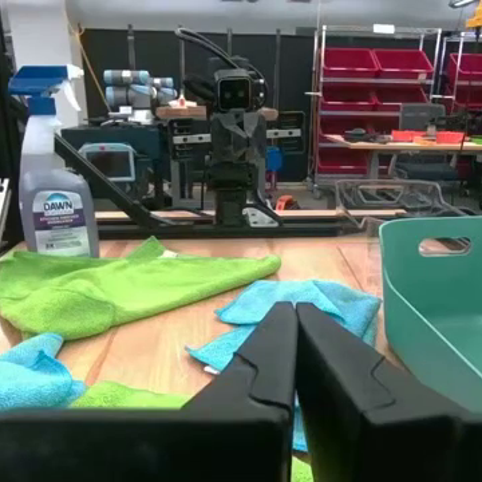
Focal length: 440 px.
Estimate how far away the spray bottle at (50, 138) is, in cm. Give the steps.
Physical size ≈ 23.9 cm
Endpoints: (44, 65), (62, 255)
Size in pixels = √((62 - 44)² + (255 - 65)²) = 191 px
Depth = focal length · physical size / size in pixels = 440 · 23.9 / 191 = 55.1 cm
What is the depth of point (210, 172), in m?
0.715
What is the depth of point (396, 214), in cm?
81.2
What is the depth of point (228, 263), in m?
0.607
